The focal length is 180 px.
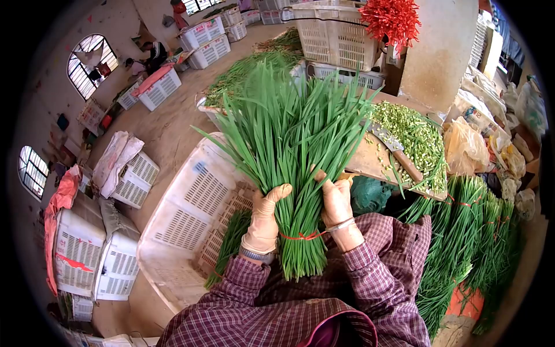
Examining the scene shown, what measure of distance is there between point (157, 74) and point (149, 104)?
1.372ft

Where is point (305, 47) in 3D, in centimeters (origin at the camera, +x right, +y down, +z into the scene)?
(12.9, -69.9, 79.3)

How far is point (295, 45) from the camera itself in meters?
1.064

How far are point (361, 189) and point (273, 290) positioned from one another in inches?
17.02

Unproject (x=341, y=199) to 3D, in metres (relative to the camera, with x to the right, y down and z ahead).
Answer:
(0.097, 0.041, 0.276)

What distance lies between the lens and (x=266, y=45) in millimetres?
1142

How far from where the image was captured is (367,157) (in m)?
0.482

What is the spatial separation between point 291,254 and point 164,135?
5.485 ft

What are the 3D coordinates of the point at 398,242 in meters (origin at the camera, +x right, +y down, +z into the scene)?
(0.305, 0.179, 0.369)

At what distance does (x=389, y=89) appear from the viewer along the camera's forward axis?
786mm

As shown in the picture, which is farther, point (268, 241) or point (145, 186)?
point (145, 186)

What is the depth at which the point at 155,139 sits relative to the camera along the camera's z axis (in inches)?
56.39

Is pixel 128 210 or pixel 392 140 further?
pixel 128 210

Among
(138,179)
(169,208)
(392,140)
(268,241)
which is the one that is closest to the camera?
(268,241)

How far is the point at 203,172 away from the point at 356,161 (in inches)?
25.53

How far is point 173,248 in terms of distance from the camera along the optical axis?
68.7 cm

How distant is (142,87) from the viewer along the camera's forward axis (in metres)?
1.618

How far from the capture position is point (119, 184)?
2.706ft

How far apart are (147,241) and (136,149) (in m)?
0.706

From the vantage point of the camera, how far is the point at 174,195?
2.107ft

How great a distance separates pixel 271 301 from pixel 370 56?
1.028 metres

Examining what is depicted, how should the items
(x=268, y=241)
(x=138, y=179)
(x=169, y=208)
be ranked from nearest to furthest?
(x=268, y=241) → (x=169, y=208) → (x=138, y=179)
